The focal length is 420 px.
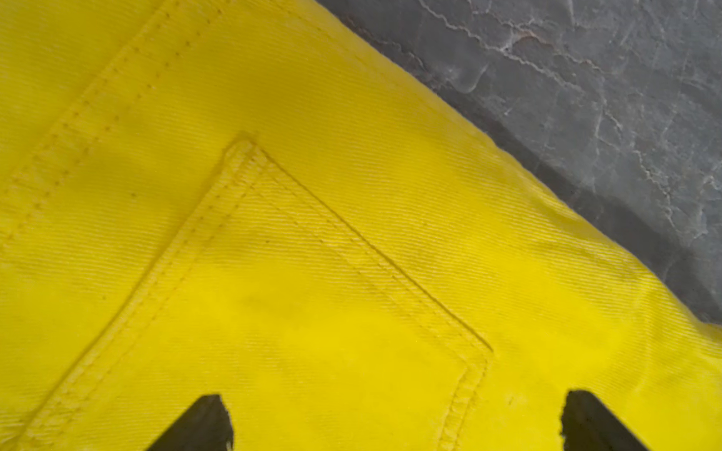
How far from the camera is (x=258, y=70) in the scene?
0.121m

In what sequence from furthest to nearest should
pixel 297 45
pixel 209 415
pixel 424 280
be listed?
pixel 424 280 → pixel 297 45 → pixel 209 415

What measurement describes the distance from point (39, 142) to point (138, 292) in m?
0.048

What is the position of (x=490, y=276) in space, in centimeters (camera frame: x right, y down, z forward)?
(4.8, 1.7, 15.4)

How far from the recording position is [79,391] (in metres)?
0.144

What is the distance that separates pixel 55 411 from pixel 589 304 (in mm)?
184

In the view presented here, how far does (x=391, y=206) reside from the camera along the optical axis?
142 millimetres

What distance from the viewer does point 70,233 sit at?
126 millimetres

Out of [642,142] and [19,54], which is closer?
[19,54]

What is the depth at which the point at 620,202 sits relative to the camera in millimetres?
184

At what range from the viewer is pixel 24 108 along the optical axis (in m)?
0.111

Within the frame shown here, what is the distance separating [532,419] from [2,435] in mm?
183

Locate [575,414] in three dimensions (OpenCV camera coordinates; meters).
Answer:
(0.046, 0.038, 0.092)

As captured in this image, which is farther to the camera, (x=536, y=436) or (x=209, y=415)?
(x=536, y=436)

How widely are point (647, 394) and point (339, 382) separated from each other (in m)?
0.128

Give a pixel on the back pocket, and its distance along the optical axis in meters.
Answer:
[298, 331], 0.151 meters

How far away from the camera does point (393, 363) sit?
159mm

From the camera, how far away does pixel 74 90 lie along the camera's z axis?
11.2 cm
